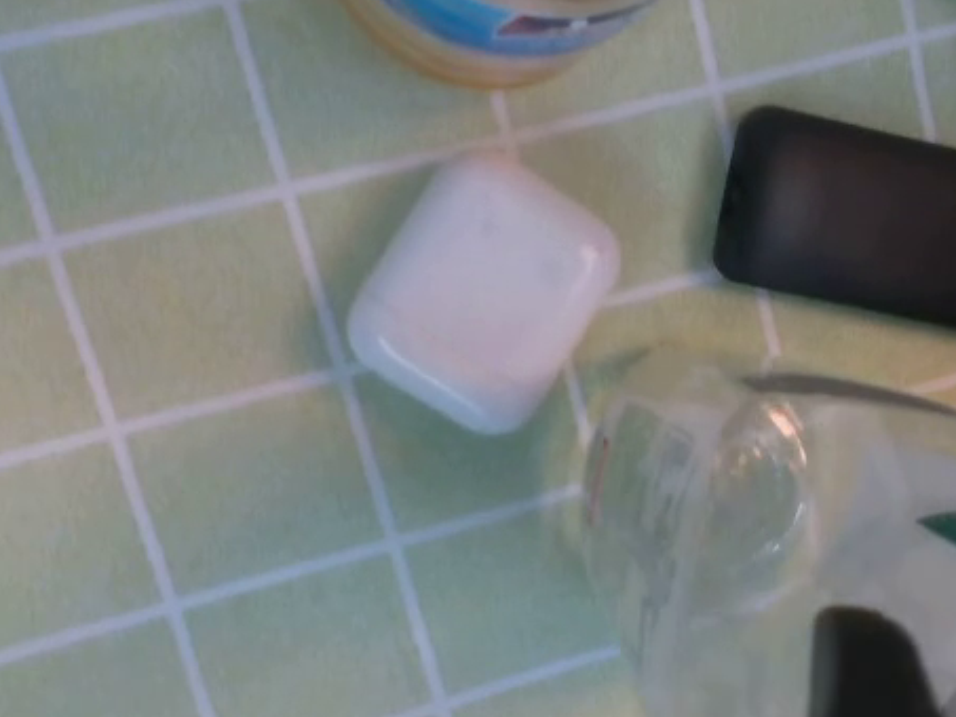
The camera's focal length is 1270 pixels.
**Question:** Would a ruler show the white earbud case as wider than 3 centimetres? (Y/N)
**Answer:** Y

